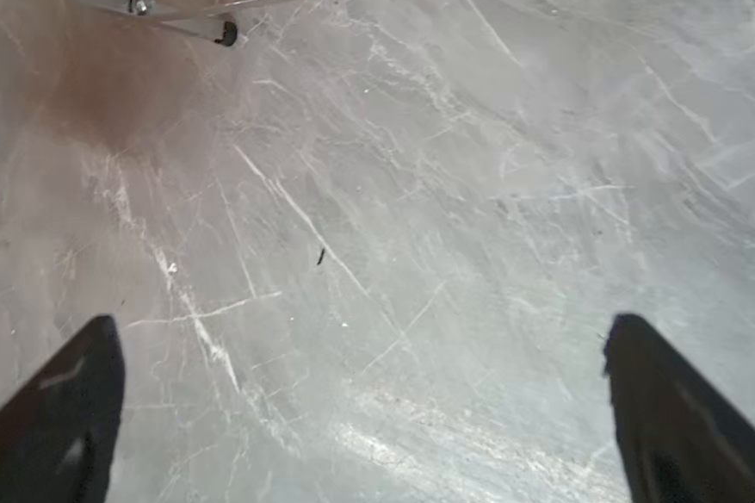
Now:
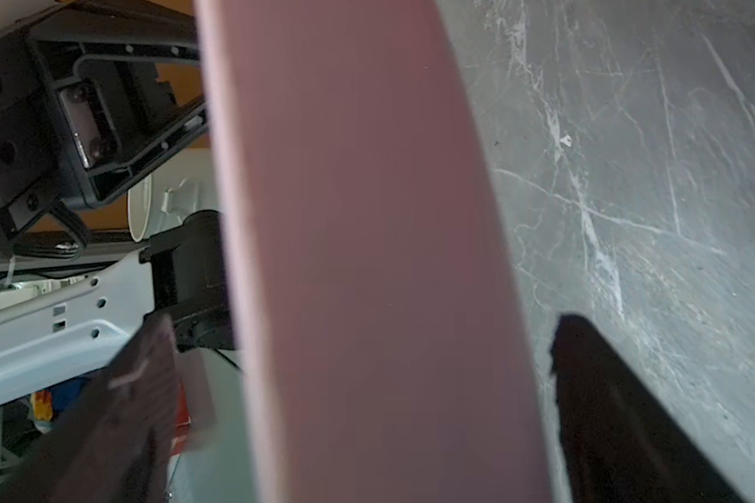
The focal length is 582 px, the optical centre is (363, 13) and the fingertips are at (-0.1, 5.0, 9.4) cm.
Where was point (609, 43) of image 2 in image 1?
[183, 176]
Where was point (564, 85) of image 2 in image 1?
[162, 223]
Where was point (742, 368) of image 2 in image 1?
[309, 370]
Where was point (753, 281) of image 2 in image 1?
[298, 301]
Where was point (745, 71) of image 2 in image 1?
[261, 158]
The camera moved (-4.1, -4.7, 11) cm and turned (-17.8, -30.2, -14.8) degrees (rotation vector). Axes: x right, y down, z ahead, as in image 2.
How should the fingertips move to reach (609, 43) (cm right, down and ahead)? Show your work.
Same point in image 1: (183, 176)
Lens distortion: small
With the camera's turn undone = (183, 176) rotated by (17.8, 30.2, 14.8) degrees = (487, -22)
Parallax in x = 487 - 609 = -122 px
Pixels from centre = 487 - 363 = 124 px
Depth = (focal length * move right - pixels from centre * move ahead) / parallax = (582 * (-4.1) - 124 * 11) / (-122) = (-2386.2 - 1364) / (-122) = -3750.2 / (-122) = 30.7 cm
Right of the camera = (x - centre x) * depth / focal length = (609 - 363) * 30.7 / 582 = 13.0 cm
Down from the camera = (y - centre y) * depth / focal length = (43 - 13) * 30.7 / 582 = 1.6 cm
Offset = (right, down, depth) - fingertips = (13.0, 1.6, 30.7) - (-0.1, 5.0, 9.4) = (13.1, -3.4, 21.3) cm
Between the fingers? no
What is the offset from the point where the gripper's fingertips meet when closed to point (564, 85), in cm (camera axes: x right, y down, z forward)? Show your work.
Same point in image 1: (162, 223)
Lens distortion: small
With the camera's turn undone = (162, 223) rotated by (17.8, 30.2, 14.8) degrees = (459, 13)
Parallax in x = 459 - 564 = -105 px
Pixels from centre = 459 - 363 = 96 px
Depth = (focal length * move right - pixels from centre * move ahead) / parallax = (582 * (-4.1) - 96 * 11) / (-105) = (-2386.2 - 1056) / (-105) = -3442.2 / (-105) = 32.8 cm
Right of the camera: about 11.4 cm
Down from the camera: about 3.8 cm
Offset = (right, down, depth) - fingertips = (11.4, 3.8, 32.8) - (-0.1, 5.0, 9.4) = (11.5, -1.2, 23.4) cm
Between the fingers? no
